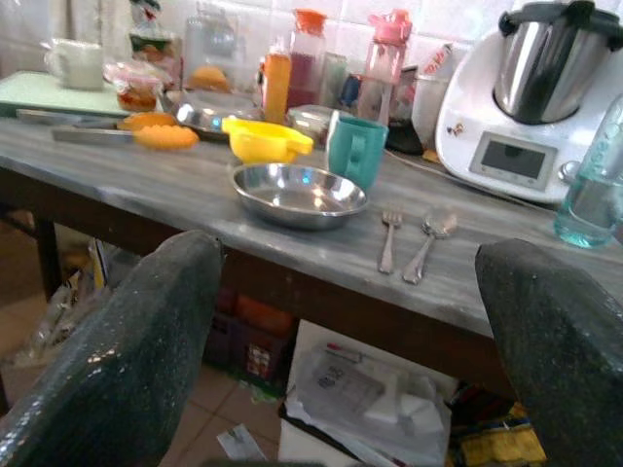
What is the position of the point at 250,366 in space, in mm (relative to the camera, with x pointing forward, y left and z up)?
(1118, 175, -399)

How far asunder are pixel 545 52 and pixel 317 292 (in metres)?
0.557

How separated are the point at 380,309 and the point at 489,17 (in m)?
0.793

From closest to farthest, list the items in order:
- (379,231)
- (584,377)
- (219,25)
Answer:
(584,377), (379,231), (219,25)

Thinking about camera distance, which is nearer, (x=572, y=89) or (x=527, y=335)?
(x=527, y=335)

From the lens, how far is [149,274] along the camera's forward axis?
7.3cm

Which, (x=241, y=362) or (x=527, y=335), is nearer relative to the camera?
(x=527, y=335)

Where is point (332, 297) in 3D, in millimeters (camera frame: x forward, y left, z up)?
(372, -19, -67)

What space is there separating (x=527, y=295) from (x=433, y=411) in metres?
0.829

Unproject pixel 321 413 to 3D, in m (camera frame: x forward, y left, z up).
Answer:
(0.767, -0.019, -0.366)

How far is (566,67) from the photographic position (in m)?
0.630

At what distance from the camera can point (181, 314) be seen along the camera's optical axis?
73 millimetres

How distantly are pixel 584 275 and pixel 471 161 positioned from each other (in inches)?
25.47

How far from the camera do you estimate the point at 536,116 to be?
662mm

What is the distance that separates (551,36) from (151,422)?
75.4 centimetres

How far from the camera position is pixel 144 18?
97.2 centimetres

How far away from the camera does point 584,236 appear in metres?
0.511

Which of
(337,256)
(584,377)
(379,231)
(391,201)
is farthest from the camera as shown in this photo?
(391,201)

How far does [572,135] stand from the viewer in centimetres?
65.2

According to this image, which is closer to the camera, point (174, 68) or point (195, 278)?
point (195, 278)

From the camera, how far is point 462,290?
0.360 m

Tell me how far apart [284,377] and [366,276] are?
2.855 ft

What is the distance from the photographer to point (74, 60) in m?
0.760
